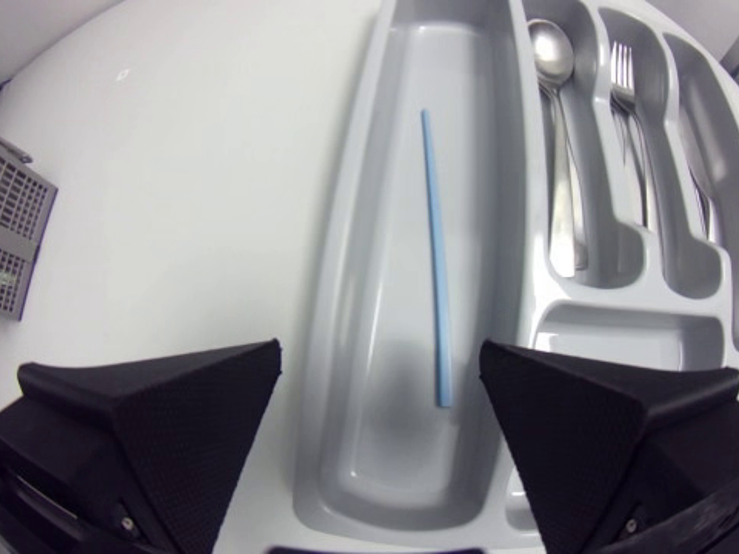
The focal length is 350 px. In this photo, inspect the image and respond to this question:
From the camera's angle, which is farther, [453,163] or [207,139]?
[207,139]

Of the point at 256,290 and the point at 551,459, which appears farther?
the point at 256,290

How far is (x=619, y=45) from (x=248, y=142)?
0.30m

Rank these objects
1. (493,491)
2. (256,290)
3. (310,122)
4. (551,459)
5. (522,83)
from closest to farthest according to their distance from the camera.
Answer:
1. (551,459)
2. (493,491)
3. (522,83)
4. (256,290)
5. (310,122)

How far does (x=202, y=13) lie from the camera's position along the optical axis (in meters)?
0.28

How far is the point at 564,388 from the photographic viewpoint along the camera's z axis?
6.7 centimetres

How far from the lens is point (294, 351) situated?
0.596 ft

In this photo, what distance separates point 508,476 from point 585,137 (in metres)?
0.20

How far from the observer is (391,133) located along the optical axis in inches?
7.84

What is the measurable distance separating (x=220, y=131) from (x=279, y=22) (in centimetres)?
13.5

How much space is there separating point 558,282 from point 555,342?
0.04 metres

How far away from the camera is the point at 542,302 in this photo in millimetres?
130

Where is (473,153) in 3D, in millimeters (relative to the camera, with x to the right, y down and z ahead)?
(63, -75, 198)

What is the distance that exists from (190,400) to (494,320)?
141mm

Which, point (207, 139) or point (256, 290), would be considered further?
point (207, 139)

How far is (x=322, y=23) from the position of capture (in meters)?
0.25

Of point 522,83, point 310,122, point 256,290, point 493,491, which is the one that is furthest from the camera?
point 310,122

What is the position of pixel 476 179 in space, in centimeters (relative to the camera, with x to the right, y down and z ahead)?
(6.2, -5.7, 19.3)

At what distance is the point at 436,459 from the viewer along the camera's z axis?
0.522 feet

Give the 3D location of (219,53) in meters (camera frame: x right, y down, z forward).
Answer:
(-0.142, -0.204, 0.253)

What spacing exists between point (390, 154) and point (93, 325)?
0.25m

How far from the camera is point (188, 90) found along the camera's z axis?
0.24 metres

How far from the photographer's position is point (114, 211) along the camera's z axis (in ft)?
0.73
